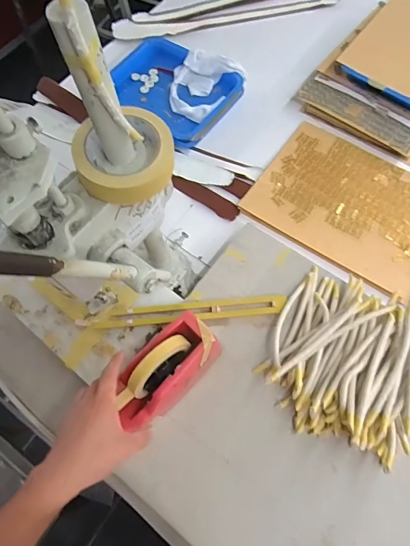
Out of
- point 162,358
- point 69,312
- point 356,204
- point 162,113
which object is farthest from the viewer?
point 162,113

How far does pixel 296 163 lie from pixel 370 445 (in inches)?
20.98

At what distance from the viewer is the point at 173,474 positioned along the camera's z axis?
55.1 cm

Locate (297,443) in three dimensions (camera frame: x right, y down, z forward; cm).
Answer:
(13.3, 24.4, 55.1)

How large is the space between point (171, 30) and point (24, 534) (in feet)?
3.386

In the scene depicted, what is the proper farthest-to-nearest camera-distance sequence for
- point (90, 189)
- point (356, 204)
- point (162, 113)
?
1. point (162, 113)
2. point (356, 204)
3. point (90, 189)

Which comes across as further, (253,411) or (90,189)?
(253,411)

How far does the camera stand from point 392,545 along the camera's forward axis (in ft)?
1.651

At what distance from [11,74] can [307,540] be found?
2.074 metres

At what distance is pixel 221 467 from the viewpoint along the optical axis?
55.5 centimetres

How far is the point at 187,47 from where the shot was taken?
0.895 m

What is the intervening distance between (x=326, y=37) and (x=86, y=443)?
0.951 m

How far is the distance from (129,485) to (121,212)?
0.376 m

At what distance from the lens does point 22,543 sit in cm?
36.8

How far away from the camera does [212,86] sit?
84.4 cm

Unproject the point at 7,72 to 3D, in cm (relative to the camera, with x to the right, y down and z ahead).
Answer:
(-90.5, -91.7, 176.4)

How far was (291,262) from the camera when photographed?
0.670 m

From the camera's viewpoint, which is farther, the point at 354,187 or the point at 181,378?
the point at 354,187

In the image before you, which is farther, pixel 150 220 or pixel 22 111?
pixel 22 111

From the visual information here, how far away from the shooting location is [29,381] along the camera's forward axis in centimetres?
65.6

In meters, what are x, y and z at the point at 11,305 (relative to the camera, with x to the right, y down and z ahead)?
(-0.327, 0.055, 0.653)

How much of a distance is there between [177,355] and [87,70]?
0.355 metres

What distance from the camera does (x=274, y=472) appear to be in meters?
0.543
